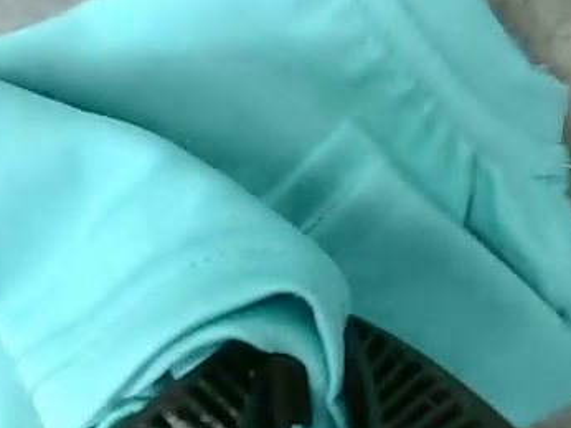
<question>Straight-line distance, the surface at 203,32 to the teal shirt at 273,139, in cm?</question>
<answer>About 2.7 centimetres apart.</answer>
<question>Distance of the teal shirt at 273,139 from the lens, in cm?</question>
<answer>Depth: 16.6 centimetres.</answer>
<question>The surface at 71,169 vs the surface at 383,283: is the first one nearer the camera? (yes/no)</question>
<answer>Yes.</answer>
<question>From this vantage point, how far off is the surface at 4,250, in cm?</question>
<answer>Roughly 14.6 centimetres from the viewpoint.</answer>
<question>How far back from the lens is the surface at 372,215, in cm?</question>
<answer>It's about 16.5 centimetres away.</answer>
<question>Checking: how far is the surface at 22,58 from my camera right now, in cm?</question>
<answer>16.5 centimetres from the camera.</answer>
